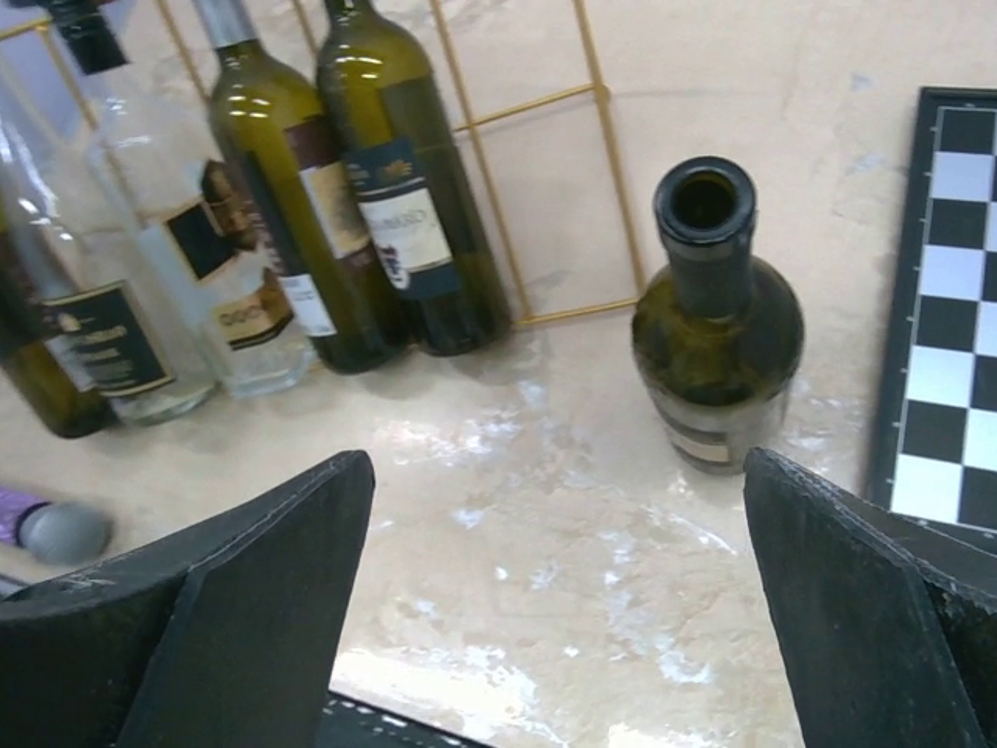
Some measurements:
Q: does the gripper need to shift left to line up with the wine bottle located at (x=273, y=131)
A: Yes.
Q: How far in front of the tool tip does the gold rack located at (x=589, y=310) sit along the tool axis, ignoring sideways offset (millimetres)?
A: 303
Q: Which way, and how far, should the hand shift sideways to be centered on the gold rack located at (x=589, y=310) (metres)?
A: right 0.025
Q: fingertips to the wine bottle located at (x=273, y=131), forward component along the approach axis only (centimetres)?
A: 31.1
